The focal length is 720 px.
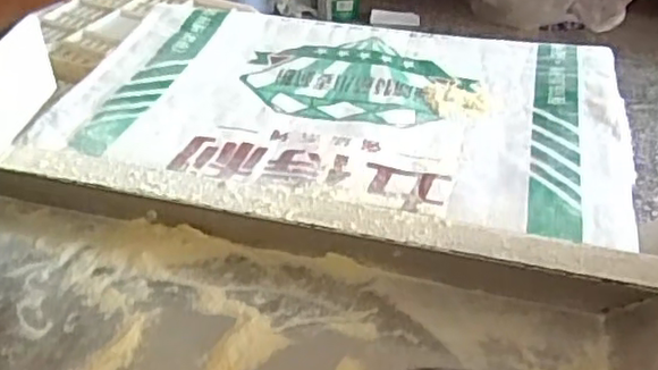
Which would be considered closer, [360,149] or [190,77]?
[360,149]

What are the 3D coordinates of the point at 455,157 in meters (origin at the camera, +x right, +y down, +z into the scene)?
(0.110, -0.024, 0.631)

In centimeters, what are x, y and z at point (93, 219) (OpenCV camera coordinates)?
(-20.3, 3.0, 61.8)

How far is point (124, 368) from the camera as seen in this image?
49.8cm

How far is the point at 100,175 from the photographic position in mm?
573

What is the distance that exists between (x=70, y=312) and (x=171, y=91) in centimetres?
25.8

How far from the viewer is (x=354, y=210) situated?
545mm

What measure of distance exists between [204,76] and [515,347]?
415mm

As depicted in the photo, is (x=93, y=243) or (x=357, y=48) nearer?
(x=93, y=243)

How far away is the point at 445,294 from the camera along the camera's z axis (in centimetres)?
55.1

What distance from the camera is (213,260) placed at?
0.580m

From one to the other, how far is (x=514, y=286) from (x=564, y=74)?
0.928 feet

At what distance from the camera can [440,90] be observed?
0.722 meters

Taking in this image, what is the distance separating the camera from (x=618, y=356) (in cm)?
49.1

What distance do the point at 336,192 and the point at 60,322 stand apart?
0.230m

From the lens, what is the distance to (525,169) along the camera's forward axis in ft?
2.000

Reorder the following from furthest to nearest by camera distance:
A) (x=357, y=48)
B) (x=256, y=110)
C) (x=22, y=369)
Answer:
(x=357, y=48), (x=256, y=110), (x=22, y=369)

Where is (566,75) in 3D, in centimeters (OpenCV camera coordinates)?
(24.1, -11.1, 73.6)

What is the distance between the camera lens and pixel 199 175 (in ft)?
1.920

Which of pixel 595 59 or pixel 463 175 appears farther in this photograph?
pixel 595 59

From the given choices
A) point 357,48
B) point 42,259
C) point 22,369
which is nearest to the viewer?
point 22,369

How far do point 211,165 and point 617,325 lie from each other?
33.7 cm

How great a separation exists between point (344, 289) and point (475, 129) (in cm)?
21.2
